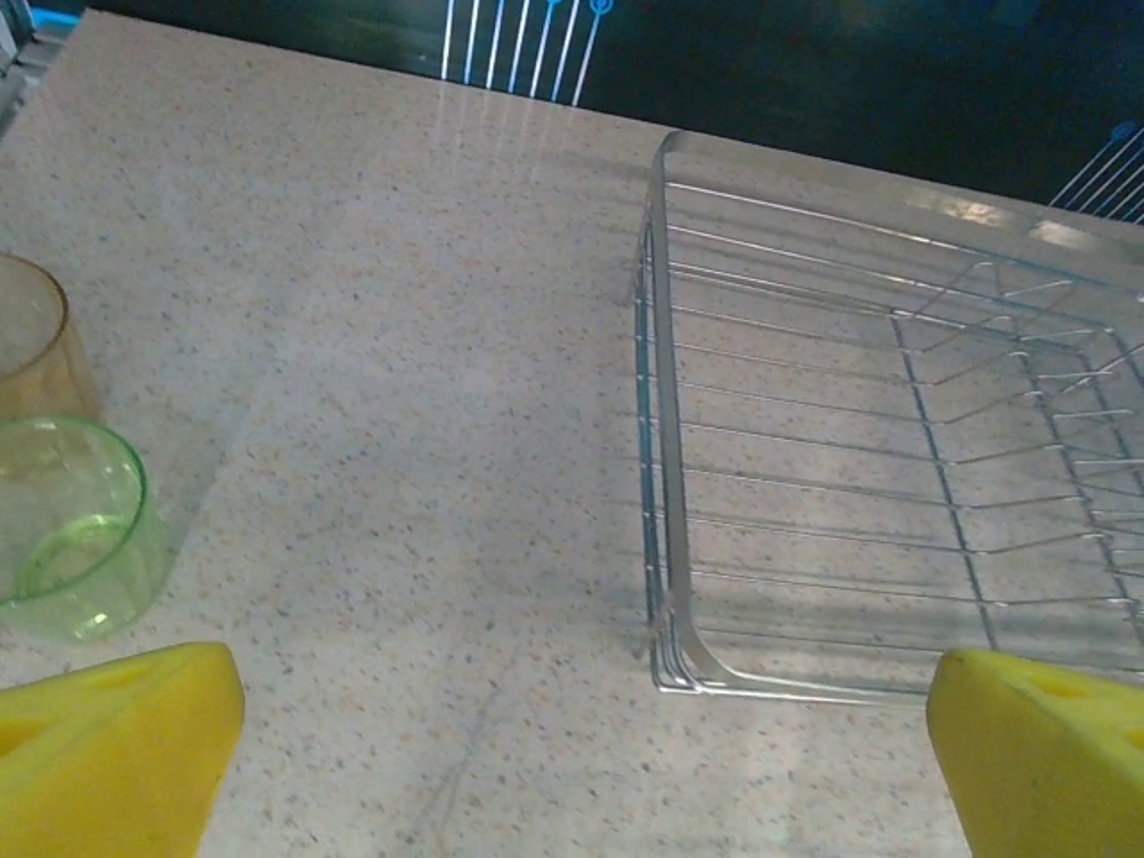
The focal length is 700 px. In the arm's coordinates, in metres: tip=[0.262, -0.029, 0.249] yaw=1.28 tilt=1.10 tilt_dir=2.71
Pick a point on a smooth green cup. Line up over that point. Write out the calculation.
Smooth green cup: pixel (93, 472)
Spot straight below the gripper: (428, 832)
Offset right in the picture ≈ -0.158 m
Offset up in the picture ≈ 0.121 m
Picture right, in the arm's axes = (cos(yaw), sin(yaw)) = (cos(1.28), sin(1.28)) = (0.287, 0.958)
Picture up, in the arm's axes = (-sin(yaw), cos(yaw)) = (-0.958, 0.287)
Move = offset right × picture right + offset up × picture up = -0.158 × (0.287, 0.958) + 0.121 × (-0.958, 0.287) = (-0.161, -0.117) m
Target = tip + move = (0.262, -0.029) + (-0.161, -0.117) = (0.101, -0.146) m
Length of the move = √((-0.161)² + (-0.117)²) = 0.199 m
Lined up already (within 0.02 m)? 0.199 ≥ 0.02, so no
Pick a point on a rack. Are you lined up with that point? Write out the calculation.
Rack: pixel (891, 478)
Spot straight below the gripper: (428, 832)
Offset right in the picture ≈ 0.269 m
Offset up in the picture ≈ 0.210 m
Picture right, in the arm's axes = (cos(yaw), sin(yaw)) = (cos(1.28), sin(1.28)) = (0.287, 0.958)
Picture up, in the arm's axes = (-sin(yaw), cos(yaw)) = (-0.958, 0.287)
Move = offset right × picture right + offset up × picture up = 0.269 × (0.287, 0.958) + 0.210 × (-0.958, 0.287) = (-0.124, 0.318) m
Target = tip + move = (0.262, -0.029) + (-0.124, 0.318) = (0.138, 0.289) m
Length of the move = √((-0.124)² + 0.318²) = 0.341 m
Lined up (within 0.02 m)? 0.341 ≥ 0.02, so no
